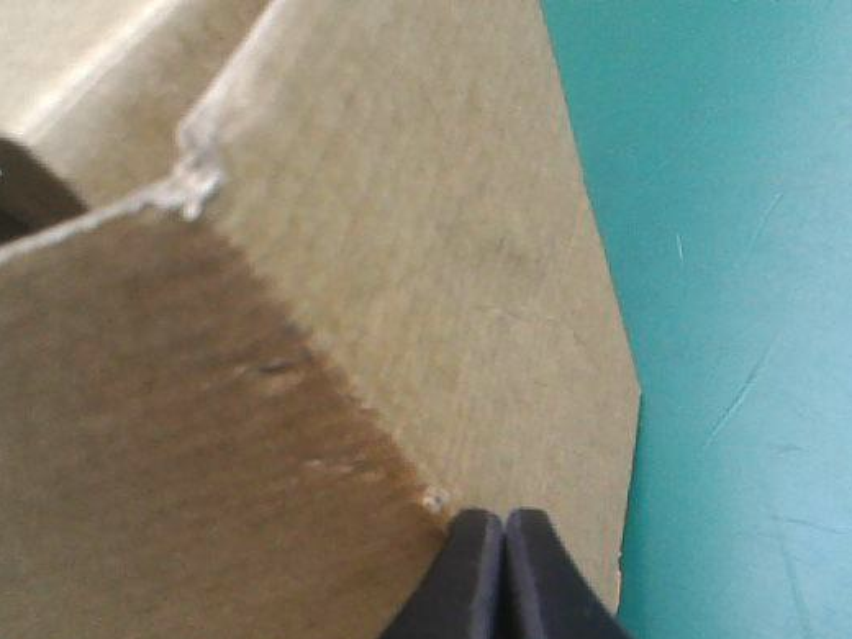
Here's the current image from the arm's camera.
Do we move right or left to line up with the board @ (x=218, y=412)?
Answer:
left
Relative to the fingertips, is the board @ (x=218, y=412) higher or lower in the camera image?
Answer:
higher
